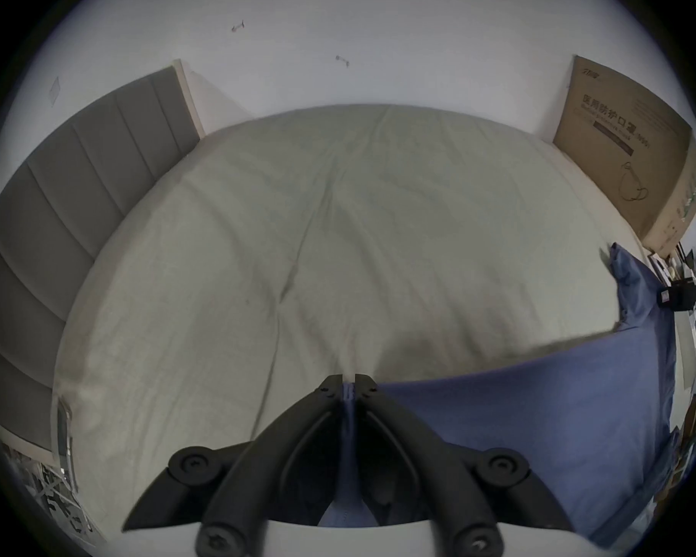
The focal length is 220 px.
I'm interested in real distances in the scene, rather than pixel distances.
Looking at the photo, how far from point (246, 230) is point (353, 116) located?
0.462 meters

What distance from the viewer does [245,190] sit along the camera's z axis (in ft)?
0.937

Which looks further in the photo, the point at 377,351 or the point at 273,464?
the point at 377,351

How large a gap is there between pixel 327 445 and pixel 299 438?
21mm

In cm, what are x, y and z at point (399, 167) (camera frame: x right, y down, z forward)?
(7.6, -16.7, 29.2)

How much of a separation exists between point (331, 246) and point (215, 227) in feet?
0.535

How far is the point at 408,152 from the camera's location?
324 millimetres

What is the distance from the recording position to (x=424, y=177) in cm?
27.4

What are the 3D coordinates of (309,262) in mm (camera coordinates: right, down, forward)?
(-36, -15, 199)

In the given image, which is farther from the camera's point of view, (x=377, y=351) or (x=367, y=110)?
(x=367, y=110)

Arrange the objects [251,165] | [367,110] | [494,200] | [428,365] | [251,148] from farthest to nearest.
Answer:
[367,110]
[251,148]
[251,165]
[494,200]
[428,365]

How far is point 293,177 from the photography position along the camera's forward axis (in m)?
0.292

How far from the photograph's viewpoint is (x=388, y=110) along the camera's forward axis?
1.693 feet

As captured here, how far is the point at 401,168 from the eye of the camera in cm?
29.0

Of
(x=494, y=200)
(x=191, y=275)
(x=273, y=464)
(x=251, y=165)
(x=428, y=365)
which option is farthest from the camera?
(x=251, y=165)

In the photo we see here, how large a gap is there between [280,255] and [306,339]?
9.0cm

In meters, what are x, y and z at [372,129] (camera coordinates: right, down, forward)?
(0.052, -0.322, 0.398)

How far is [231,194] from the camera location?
286 mm

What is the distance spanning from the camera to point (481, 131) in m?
0.433

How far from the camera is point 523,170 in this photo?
1.013 ft

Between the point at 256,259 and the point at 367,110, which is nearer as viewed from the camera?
the point at 256,259

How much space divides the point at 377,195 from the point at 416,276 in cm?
12.4

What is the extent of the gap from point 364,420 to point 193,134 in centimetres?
98.8
